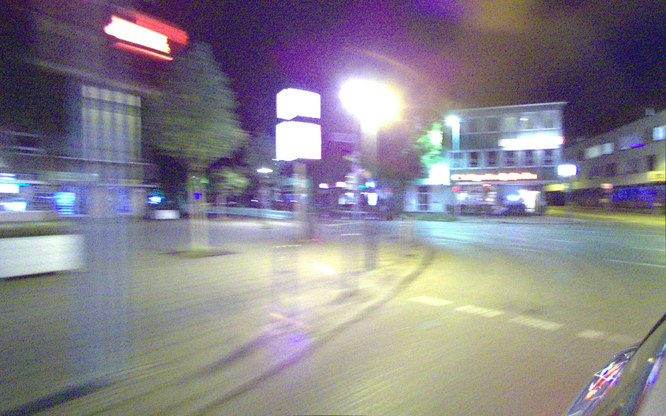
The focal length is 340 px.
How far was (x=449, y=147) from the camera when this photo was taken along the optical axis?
1336 inches

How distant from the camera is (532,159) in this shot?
1411 inches

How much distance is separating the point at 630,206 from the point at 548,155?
2625 centimetres

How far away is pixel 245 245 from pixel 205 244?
4.52 ft

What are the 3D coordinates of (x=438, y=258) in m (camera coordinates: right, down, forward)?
(2.90, 1.39, 9.08)

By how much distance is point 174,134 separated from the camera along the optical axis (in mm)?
8198

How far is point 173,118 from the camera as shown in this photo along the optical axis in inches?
366

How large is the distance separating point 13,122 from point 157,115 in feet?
55.8

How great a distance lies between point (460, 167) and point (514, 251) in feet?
80.3

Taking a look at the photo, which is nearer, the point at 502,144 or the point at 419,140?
the point at 419,140

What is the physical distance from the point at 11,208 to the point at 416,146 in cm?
2997

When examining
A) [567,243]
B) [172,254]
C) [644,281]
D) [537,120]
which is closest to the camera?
[644,281]

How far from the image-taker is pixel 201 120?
8.71 meters

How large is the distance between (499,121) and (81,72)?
118ft

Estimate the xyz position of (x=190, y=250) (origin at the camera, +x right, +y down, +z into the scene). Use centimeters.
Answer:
(-366, 120, 915)

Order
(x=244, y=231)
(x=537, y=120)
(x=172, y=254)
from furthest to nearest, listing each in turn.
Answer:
(x=537, y=120), (x=244, y=231), (x=172, y=254)

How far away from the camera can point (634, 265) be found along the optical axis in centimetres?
857

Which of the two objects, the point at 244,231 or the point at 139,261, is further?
the point at 244,231

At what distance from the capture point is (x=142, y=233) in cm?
1463

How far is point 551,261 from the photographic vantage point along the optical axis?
904 centimetres

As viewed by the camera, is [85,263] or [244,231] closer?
[85,263]

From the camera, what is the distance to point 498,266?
26.5ft

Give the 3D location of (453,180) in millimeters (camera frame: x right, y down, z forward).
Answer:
(12347, -2290, 34069)
